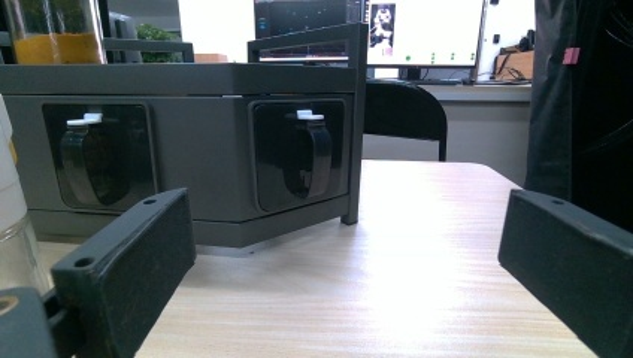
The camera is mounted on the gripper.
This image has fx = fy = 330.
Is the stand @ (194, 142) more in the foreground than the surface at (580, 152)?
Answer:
yes
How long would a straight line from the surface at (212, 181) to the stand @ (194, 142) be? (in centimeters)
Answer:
2.8 centimeters
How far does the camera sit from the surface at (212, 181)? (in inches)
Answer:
8.6 inches
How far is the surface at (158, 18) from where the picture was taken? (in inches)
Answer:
150.9 inches
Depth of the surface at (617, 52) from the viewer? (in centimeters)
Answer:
105.0 centimeters
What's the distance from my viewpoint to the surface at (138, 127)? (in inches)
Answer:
8.7 inches
